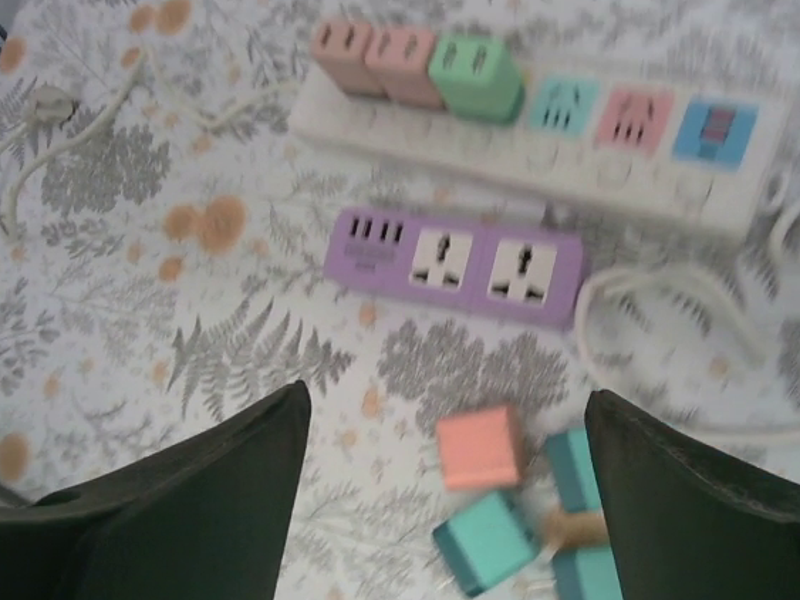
(1) Were the wrist camera rolled upside down about its lens axis, would the purple power strip located at (499, 270) show up to the left or right of the white socket strip located at (664, 152)?
Solution: right
(2) If a pointer moved straight across the picture from left to right, would it pass the purple power strip located at (499, 270) before the white socket strip located at (664, 152)?
Solution: yes
(3) After applying np.flipud to the image, which would appear higher, the white socket strip located at (664, 152) or the purple power strip located at (499, 270)?
Solution: the purple power strip
